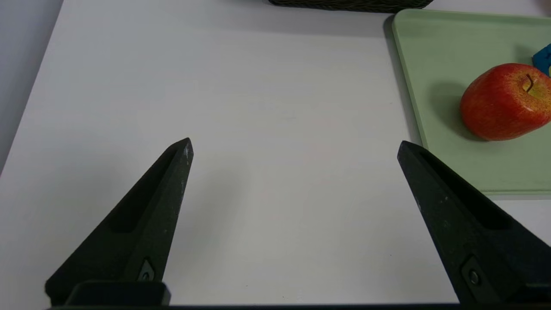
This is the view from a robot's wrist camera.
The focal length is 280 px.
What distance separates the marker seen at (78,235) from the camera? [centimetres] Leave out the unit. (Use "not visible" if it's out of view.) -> not visible
